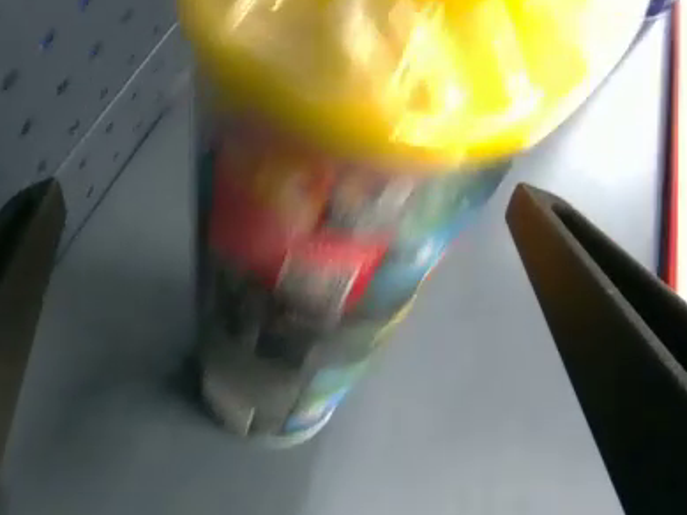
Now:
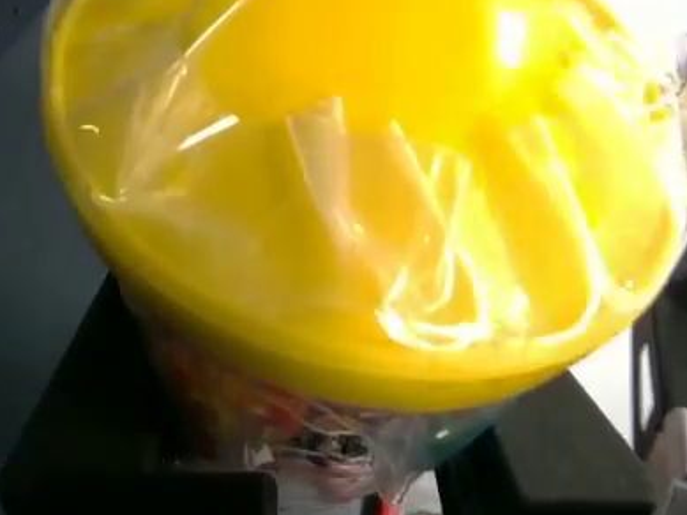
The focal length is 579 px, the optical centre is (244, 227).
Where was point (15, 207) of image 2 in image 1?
hidden
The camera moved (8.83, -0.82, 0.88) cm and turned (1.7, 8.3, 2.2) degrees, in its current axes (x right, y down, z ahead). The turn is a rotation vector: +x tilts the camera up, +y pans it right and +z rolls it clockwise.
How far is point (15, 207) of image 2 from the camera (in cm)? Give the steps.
Same point in image 1: hidden, so can't triangulate
Estimated depth ~ 32.5 cm
